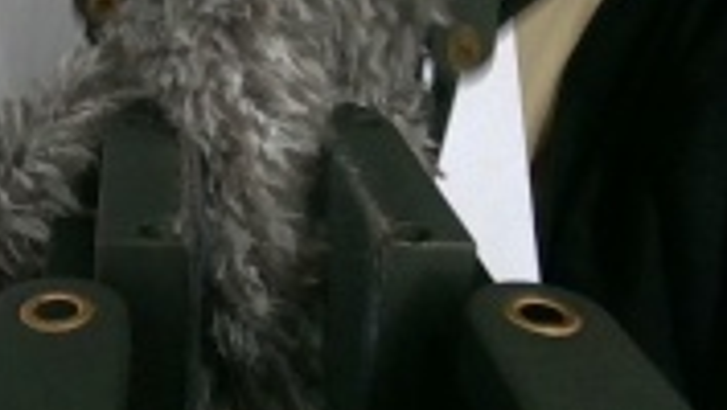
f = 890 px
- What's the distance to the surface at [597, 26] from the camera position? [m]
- Close to 0.34 m.
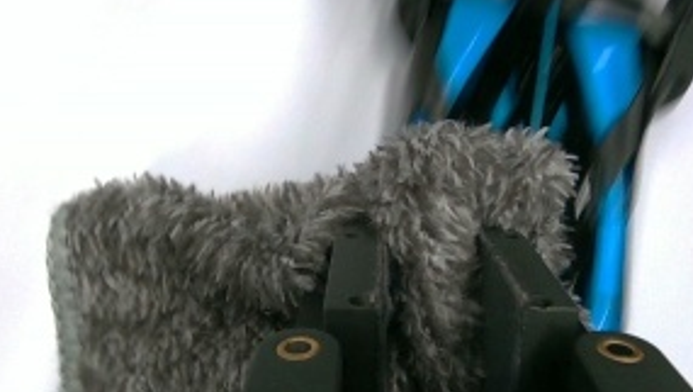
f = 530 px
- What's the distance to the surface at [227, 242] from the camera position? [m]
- Close to 0.09 m.
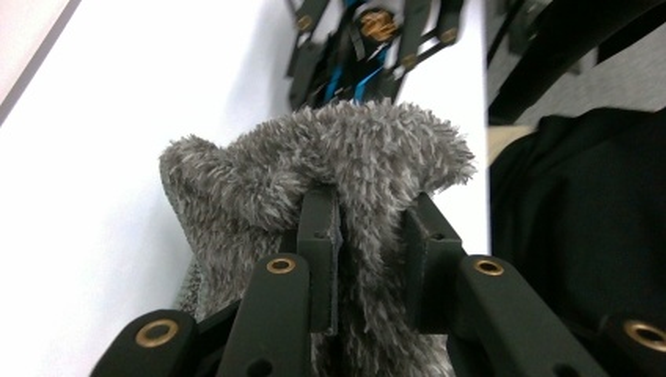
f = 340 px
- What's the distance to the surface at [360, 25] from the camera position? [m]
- Close to 0.18 m.
